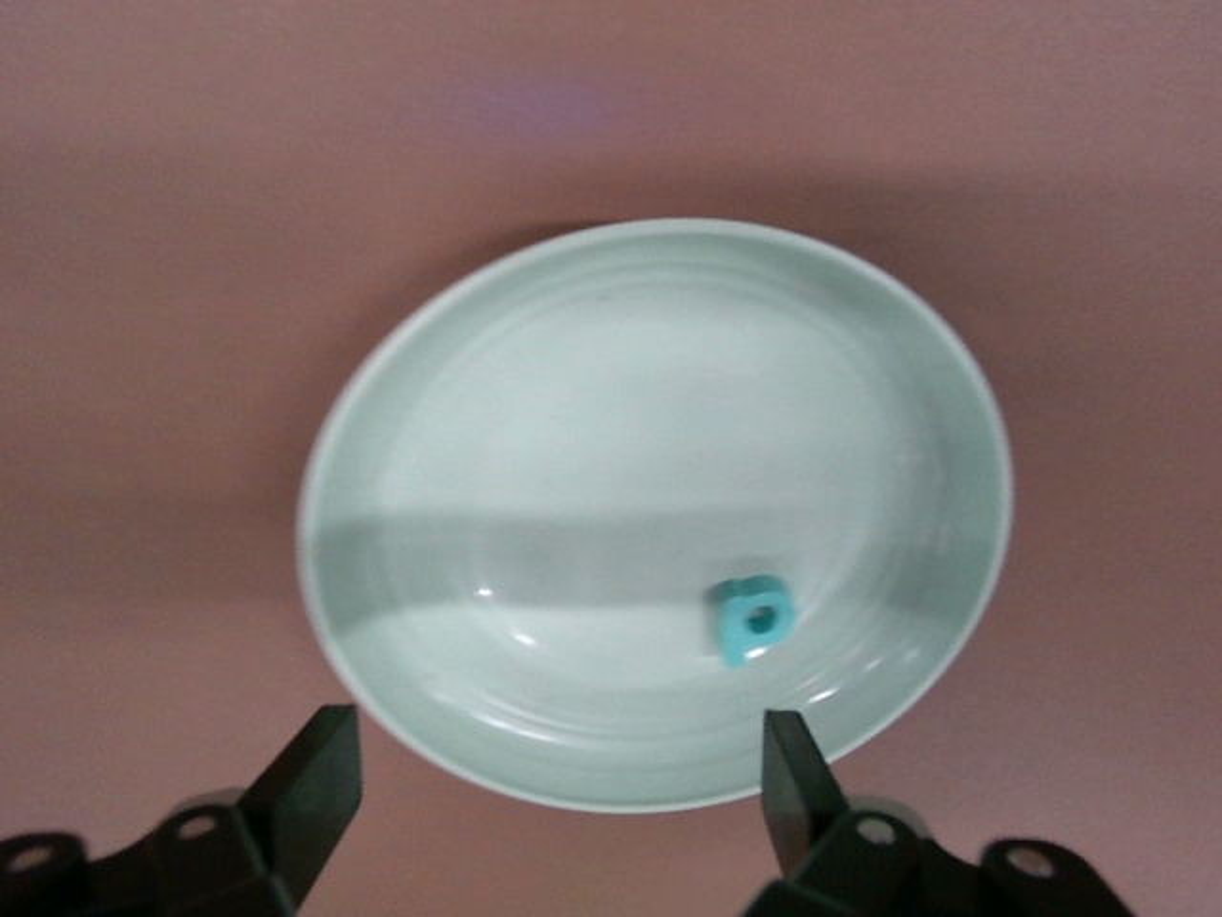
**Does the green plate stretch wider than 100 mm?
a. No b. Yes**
b.

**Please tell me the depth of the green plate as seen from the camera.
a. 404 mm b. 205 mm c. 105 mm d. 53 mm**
b.

